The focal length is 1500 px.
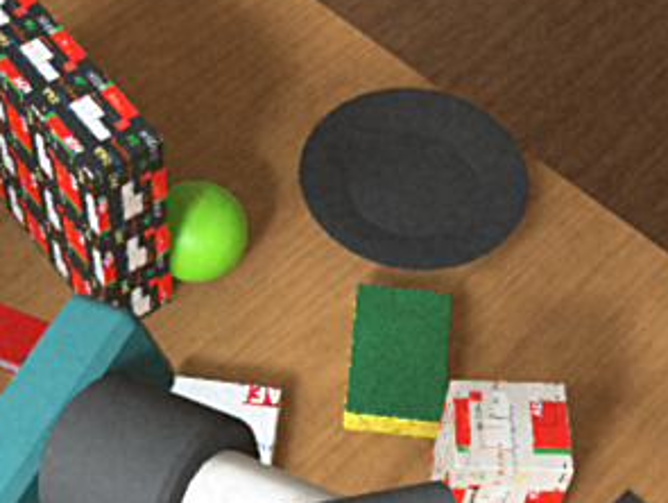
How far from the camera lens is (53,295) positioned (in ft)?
3.64

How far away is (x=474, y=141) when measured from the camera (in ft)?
3.95

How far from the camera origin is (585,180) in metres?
2.15

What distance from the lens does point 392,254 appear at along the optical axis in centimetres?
113.3

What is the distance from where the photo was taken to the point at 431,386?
1.05m

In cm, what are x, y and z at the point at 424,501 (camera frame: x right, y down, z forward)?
(3.1, 8.5, 51.0)

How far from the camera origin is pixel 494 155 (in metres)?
1.20

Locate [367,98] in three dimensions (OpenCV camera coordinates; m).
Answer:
(0.028, -0.124, 1.217)

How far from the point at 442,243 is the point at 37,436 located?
2.035ft

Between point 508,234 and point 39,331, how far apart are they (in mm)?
589

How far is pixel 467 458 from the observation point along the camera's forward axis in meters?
0.92

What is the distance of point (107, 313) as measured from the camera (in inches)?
23.13
